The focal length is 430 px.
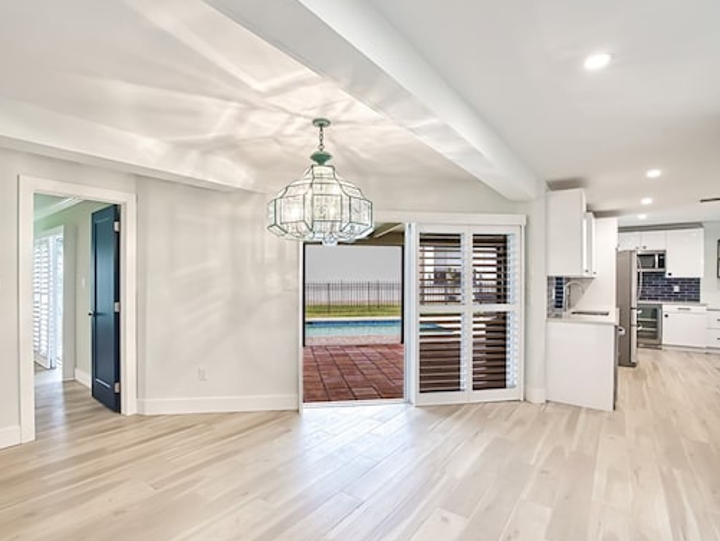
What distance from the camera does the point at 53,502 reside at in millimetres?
2370

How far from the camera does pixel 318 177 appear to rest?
9.90ft

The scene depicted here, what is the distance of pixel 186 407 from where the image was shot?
13.2ft

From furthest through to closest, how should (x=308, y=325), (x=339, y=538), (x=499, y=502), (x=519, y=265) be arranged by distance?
1. (x=308, y=325)
2. (x=519, y=265)
3. (x=499, y=502)
4. (x=339, y=538)

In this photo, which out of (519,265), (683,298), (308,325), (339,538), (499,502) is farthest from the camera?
(308,325)

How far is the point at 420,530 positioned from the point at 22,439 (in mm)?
3085

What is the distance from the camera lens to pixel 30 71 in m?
2.16

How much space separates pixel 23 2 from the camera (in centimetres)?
163

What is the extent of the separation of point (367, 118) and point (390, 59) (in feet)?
3.34

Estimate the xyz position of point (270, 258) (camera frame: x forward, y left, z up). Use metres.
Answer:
(4.27, 0.90, 0.12)

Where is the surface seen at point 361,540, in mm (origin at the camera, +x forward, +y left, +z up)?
(2132, -5, -1351)

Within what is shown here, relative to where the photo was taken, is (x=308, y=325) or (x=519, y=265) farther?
(x=308, y=325)

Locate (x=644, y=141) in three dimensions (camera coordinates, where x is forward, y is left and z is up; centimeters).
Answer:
(330, -208, 94)

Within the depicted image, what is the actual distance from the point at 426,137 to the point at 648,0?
3.90 ft

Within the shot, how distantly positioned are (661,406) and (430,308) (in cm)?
254

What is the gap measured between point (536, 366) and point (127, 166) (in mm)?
4316

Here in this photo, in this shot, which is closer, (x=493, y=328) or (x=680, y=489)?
(x=680, y=489)

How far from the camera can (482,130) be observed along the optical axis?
2.88 metres

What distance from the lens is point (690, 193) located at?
5.00 m

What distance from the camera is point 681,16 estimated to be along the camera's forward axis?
1.80 m

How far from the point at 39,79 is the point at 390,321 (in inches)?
351

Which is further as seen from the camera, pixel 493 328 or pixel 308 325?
pixel 308 325

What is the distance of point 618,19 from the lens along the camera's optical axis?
180 cm
